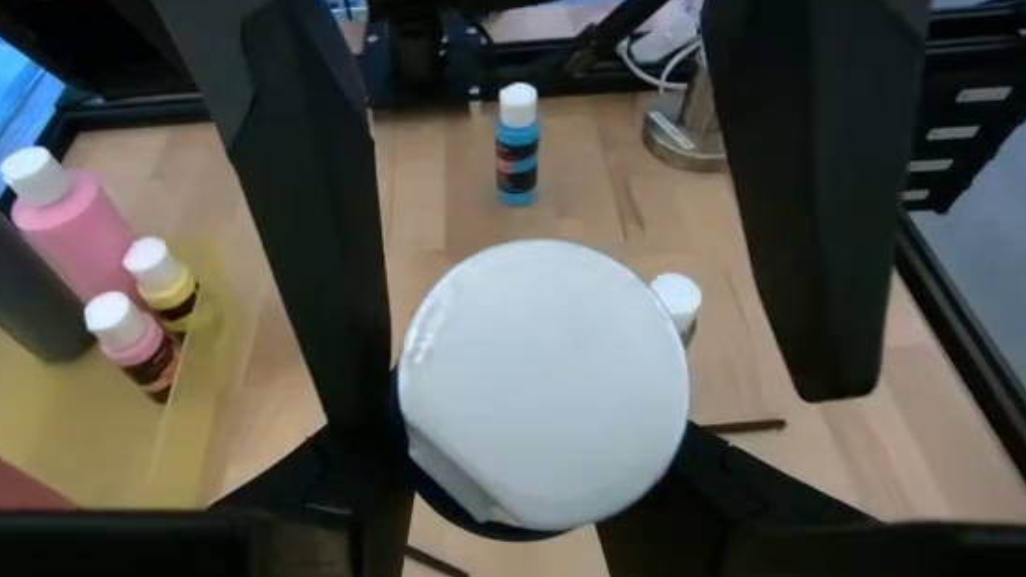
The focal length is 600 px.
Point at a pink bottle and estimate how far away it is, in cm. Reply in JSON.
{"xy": [71, 224], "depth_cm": 34.1}
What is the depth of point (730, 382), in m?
0.39
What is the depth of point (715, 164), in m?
0.51
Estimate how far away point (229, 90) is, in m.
0.07
